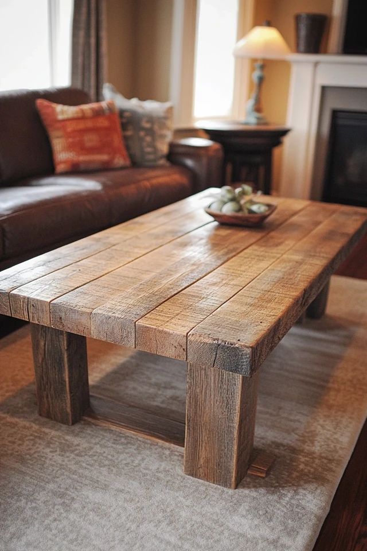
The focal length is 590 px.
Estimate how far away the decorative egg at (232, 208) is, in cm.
232.8
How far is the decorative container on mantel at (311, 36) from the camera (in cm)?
475.4
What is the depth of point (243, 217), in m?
2.324
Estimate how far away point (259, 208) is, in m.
2.344
